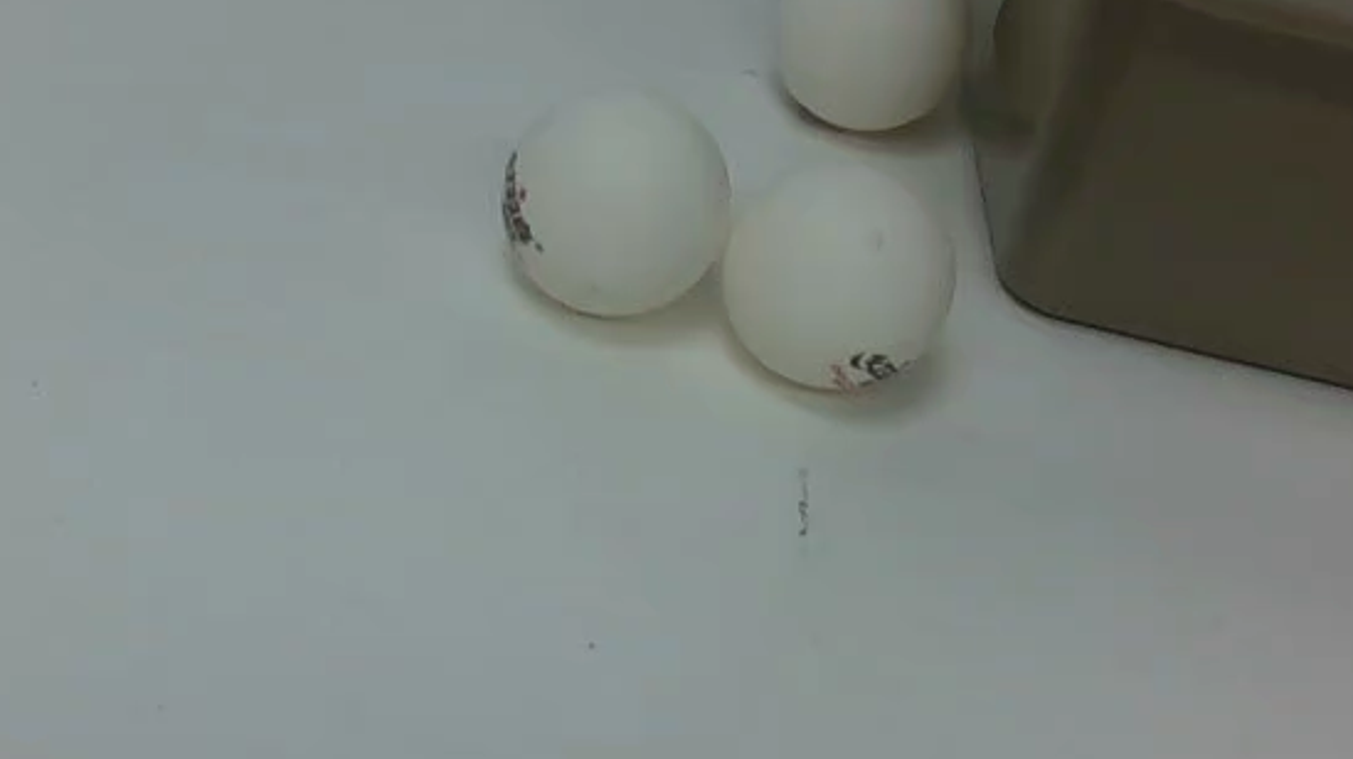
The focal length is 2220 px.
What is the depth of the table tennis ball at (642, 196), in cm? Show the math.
Real span: about 3.9 cm
Opposite edges: (512, 240), (725, 169)
Apparent span = sqrt((725 - 512)^2 + (240 - 169)^2) = 225 px
Depth = focal length * real span / apparent span = 2220 * 3.9 / 225 = 38.5 cm
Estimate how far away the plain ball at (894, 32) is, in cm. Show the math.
Real span: about 3.7 cm
Opposite edges: (779, 23), (964, 39)
Apparent span = sqrt((964 - 779)^2 + (39 - 23)^2) = 186 px
Depth = focal length * real span / apparent span = 2220 * 3.7 / 186 = 44.2 cm
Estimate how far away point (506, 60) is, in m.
0.457
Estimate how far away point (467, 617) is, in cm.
34.0
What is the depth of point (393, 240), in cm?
40.4
